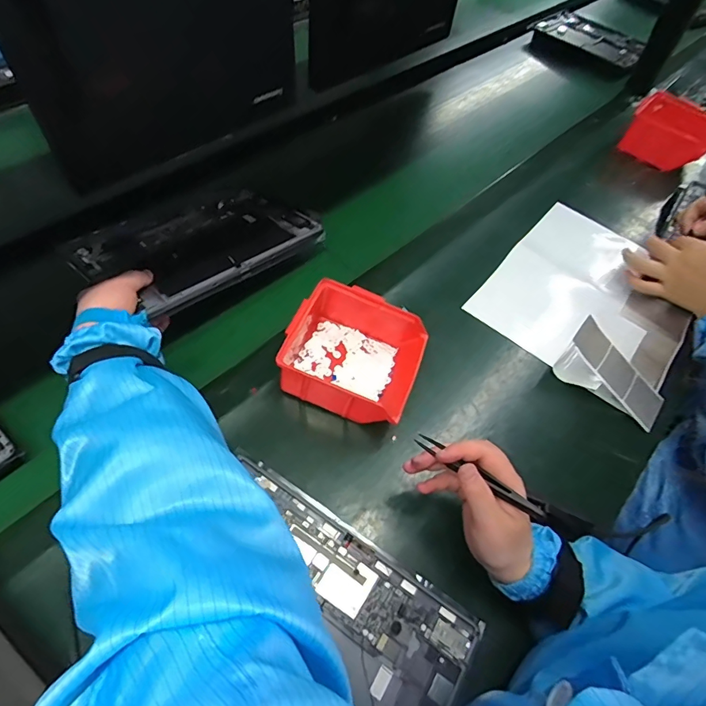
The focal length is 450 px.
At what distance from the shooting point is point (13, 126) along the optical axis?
70.6cm

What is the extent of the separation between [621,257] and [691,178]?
0.283 meters

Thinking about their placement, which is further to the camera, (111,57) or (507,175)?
(507,175)

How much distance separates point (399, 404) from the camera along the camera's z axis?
1.517 feet

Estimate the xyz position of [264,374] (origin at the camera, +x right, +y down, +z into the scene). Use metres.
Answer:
(-0.102, 0.025, 0.513)

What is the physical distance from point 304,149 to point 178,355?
53.5 cm

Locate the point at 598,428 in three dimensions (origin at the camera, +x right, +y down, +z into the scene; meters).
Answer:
(0.277, 0.086, 0.507)

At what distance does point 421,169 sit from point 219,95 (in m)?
0.405

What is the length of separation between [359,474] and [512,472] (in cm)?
15.5

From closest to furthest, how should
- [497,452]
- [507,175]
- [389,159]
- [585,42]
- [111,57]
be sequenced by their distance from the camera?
1. [497,452]
2. [111,57]
3. [507,175]
4. [389,159]
5. [585,42]

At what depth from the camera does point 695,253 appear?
56.4 cm

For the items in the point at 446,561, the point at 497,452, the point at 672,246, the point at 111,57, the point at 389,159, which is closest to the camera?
the point at 497,452

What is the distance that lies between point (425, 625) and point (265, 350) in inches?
13.15

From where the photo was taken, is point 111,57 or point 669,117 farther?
point 669,117

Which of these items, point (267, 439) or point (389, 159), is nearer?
point (267, 439)

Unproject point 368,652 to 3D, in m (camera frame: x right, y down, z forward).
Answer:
(0.012, 0.232, 0.349)

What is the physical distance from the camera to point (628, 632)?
0.288 meters

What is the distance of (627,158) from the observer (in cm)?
78.3

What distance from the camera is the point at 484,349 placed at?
1.789 ft

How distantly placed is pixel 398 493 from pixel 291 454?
114 mm

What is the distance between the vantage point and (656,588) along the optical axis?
35.1 centimetres

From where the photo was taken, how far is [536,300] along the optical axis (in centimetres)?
62.8

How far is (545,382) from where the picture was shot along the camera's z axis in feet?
1.732
